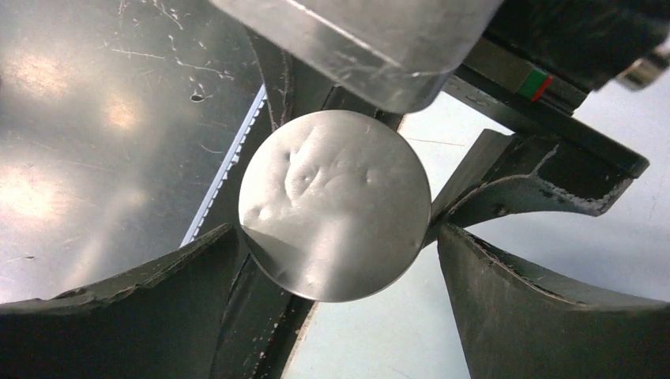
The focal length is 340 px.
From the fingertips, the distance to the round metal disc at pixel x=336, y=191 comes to 0.7 inches.
